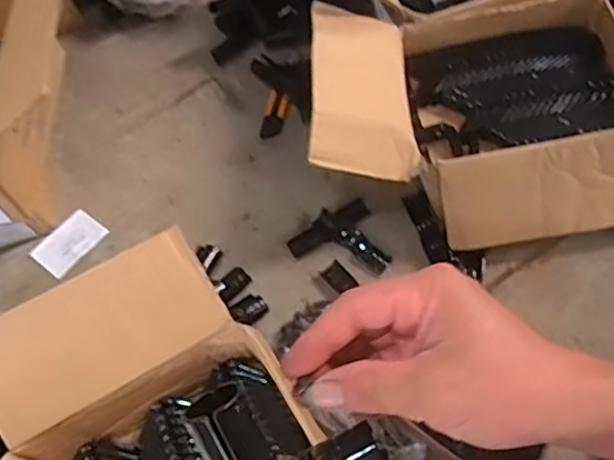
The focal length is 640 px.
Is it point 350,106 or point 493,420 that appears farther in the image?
point 350,106

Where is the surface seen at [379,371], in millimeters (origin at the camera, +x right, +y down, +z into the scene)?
(36, 69, 308)

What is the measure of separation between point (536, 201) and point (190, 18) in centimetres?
72.9

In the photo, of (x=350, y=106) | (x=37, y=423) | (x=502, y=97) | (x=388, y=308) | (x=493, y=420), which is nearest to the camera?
(x=493, y=420)

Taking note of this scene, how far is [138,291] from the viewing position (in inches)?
30.27

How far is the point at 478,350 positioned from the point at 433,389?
0.028 m

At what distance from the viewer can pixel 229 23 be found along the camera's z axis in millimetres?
1142

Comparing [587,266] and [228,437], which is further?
[587,266]

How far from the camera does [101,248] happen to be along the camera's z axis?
0.994 m

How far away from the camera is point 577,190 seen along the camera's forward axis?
2.680 ft

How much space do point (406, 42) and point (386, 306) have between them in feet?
2.447

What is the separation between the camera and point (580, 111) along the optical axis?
87.6 cm

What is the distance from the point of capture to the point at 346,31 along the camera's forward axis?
873 millimetres

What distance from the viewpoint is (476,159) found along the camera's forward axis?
0.813 meters

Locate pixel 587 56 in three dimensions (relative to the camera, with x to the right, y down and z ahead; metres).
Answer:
(0.434, -0.271, 0.931)

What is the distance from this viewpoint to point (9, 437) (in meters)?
0.739

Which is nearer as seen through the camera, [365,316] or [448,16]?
[365,316]

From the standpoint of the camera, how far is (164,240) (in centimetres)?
77.6

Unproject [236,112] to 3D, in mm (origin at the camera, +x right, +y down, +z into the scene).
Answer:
(-113, -195, 1080)

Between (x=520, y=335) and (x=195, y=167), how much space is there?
0.811 m

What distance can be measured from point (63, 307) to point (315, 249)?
0.331 meters

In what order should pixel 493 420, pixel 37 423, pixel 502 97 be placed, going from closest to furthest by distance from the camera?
pixel 493 420
pixel 37 423
pixel 502 97

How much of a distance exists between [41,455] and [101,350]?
139mm
